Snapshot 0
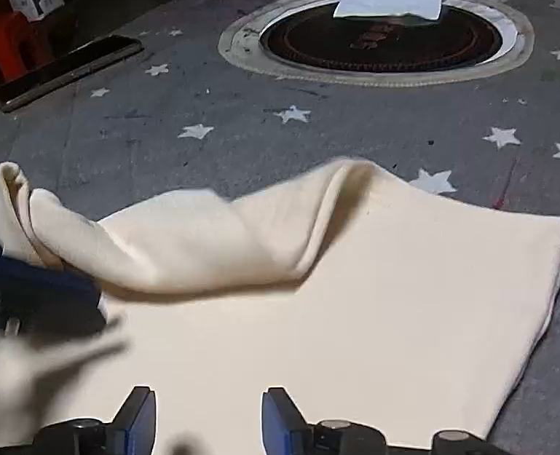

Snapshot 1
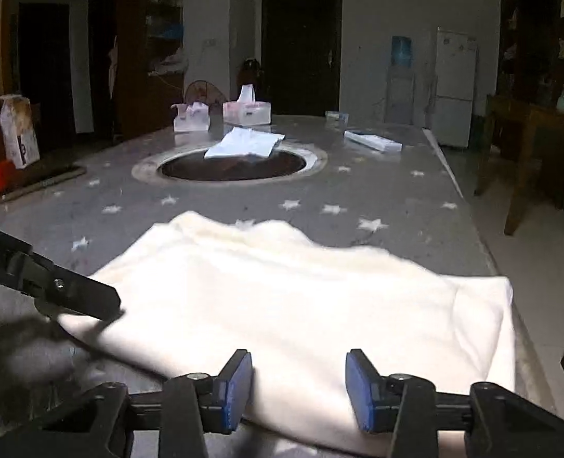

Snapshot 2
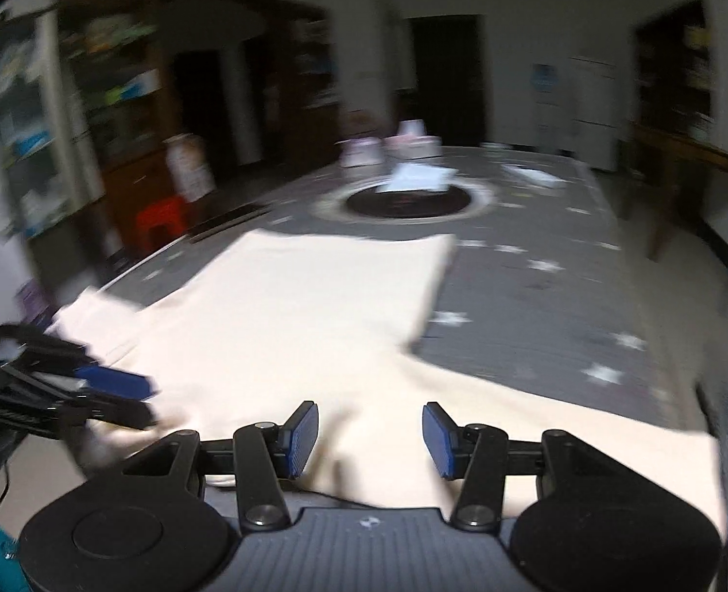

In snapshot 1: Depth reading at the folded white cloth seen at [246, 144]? Around 0.711 meters.
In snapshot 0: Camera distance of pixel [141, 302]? Around 0.236 meters.
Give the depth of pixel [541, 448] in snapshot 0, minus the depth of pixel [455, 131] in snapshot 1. -4.014 meters.
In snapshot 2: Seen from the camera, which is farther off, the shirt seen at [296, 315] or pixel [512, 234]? Pixel [512, 234].
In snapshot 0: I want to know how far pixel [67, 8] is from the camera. Around 2.182 meters.
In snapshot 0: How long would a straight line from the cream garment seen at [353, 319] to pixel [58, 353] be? Around 0.126 meters.
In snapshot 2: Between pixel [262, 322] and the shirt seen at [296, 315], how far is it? Around 0.032 meters.
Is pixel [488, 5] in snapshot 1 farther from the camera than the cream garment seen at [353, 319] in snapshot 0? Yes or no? Yes.
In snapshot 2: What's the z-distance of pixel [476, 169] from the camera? Around 0.764 meters.
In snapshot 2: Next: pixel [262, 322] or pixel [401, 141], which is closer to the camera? Pixel [262, 322].
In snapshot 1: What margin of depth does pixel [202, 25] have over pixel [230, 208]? Around 3.568 meters.
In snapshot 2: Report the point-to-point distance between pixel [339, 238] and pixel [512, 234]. Around 0.217 meters.
